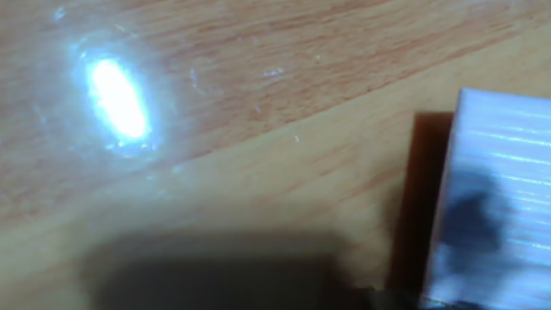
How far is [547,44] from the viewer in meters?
0.262

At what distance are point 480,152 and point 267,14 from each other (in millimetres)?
94

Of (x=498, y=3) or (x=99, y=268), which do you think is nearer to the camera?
(x=99, y=268)

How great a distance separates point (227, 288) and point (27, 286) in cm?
6.9

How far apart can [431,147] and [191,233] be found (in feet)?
0.335

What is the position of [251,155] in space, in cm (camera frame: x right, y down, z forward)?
(-0.9, 0.0, 23.0)

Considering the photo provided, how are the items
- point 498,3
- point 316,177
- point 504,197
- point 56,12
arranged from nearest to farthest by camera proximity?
point 504,197, point 56,12, point 316,177, point 498,3

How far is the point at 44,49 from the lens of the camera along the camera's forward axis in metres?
0.212

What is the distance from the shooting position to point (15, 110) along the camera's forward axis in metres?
0.210

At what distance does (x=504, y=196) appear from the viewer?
193 millimetres

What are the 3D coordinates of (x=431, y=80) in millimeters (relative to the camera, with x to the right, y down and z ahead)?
(63, -30, 248)

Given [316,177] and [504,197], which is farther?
[316,177]

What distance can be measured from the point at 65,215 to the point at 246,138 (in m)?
0.069

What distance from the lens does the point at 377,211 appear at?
24.2 cm

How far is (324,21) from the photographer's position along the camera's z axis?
0.238 meters

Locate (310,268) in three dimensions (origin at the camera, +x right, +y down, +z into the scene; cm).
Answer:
(1.4, 4.4, 23.5)

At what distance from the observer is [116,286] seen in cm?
21.7

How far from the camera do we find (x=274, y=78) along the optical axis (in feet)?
0.763

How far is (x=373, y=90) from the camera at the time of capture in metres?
0.242

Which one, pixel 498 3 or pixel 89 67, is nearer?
pixel 89 67

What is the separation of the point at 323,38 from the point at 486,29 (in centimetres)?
7.1

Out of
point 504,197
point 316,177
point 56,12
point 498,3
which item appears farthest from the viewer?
point 498,3

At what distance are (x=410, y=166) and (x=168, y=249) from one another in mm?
100
